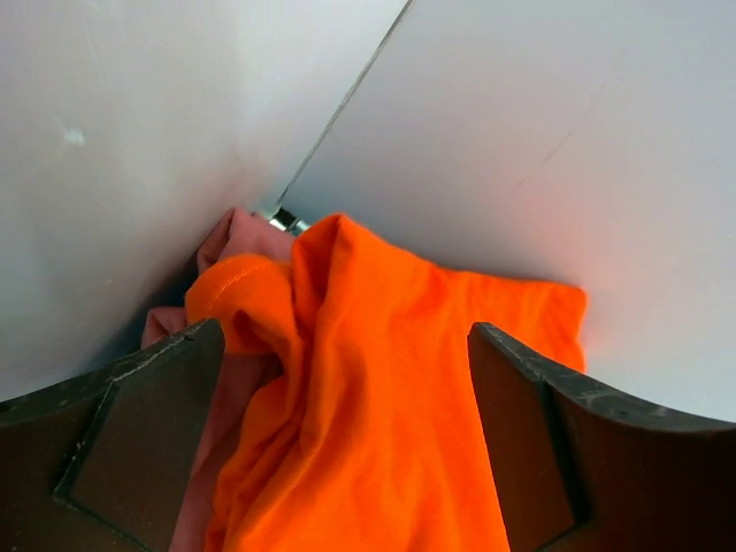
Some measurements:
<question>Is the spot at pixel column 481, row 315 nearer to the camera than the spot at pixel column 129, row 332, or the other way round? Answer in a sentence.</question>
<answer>The spot at pixel column 129, row 332 is the nearer one.</answer>
